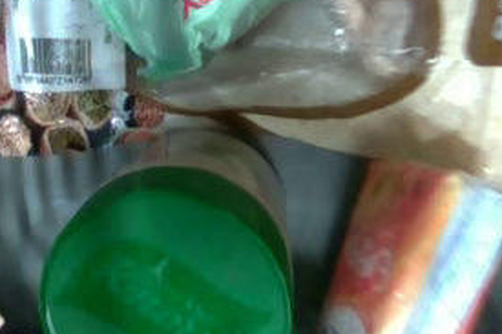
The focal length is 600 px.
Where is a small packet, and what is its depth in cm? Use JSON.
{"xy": [431, 223], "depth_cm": 16.5}
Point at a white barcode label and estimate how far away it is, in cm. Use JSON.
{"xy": [66, 50], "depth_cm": 18.8}
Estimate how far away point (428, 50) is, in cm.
17.5
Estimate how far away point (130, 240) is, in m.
0.147
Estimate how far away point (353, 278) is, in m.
0.188
